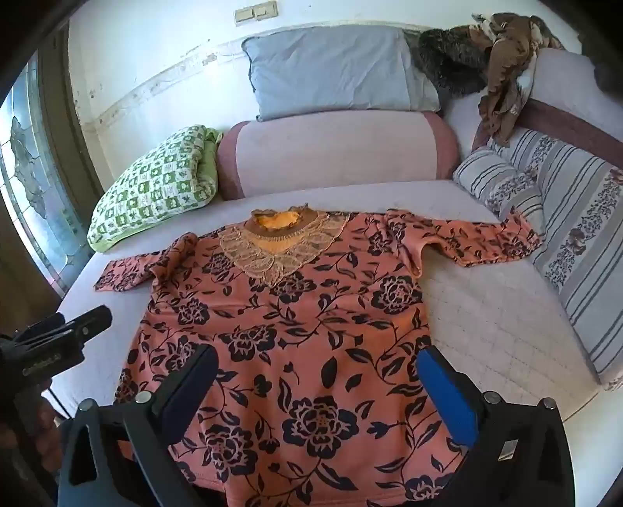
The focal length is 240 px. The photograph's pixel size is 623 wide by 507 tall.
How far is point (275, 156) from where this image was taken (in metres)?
0.62

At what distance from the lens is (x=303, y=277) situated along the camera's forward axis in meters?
0.39

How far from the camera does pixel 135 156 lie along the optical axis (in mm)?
847

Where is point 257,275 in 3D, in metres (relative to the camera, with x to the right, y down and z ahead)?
(-0.097, 0.005, 0.404)

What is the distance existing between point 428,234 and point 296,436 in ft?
1.21

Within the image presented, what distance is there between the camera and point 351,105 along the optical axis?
0.61 metres

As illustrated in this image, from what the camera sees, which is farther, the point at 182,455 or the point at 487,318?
the point at 487,318

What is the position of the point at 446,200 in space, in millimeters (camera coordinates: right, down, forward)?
(344, -187, 532)

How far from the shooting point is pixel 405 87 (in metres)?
0.56

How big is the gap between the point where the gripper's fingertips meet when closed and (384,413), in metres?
0.16

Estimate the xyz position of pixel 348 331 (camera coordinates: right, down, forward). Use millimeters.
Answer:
(44, 74, 296)

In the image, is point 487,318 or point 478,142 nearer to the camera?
point 487,318

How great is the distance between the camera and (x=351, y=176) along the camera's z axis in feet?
2.11

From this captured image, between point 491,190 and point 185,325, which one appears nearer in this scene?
point 185,325

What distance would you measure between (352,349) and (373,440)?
4.52 inches

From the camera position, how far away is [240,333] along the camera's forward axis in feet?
0.99

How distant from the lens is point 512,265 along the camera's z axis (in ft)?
1.12

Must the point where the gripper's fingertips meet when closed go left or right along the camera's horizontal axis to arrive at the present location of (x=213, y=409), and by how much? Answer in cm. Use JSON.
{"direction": "left", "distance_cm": 11.7}

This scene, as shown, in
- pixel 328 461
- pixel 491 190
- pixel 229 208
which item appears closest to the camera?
pixel 328 461

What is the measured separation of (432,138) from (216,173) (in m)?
0.68

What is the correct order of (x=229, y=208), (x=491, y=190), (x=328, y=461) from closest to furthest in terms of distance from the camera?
(x=328, y=461), (x=491, y=190), (x=229, y=208)

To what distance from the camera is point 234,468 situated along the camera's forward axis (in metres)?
0.17

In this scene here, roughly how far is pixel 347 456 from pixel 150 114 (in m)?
1.33

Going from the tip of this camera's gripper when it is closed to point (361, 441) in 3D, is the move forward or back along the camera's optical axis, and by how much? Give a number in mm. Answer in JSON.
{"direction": "forward", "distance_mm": 64}

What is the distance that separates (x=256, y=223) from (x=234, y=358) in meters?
0.34

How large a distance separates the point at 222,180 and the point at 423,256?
2.030 ft

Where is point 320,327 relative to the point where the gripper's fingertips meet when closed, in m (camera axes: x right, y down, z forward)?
(0.008, 0.033, 0.175)
